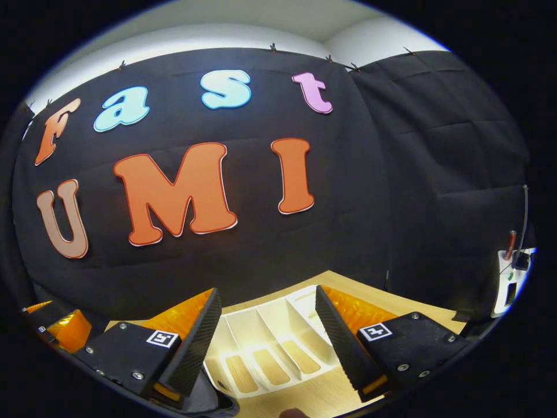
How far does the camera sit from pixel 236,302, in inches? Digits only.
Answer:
22.7
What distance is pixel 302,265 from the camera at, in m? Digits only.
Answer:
0.709
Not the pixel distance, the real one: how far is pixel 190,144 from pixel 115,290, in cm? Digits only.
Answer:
58.4
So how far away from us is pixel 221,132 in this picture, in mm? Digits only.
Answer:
516
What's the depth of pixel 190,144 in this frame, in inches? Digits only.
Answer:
18.5
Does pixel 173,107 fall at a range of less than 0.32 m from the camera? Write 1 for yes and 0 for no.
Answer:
0
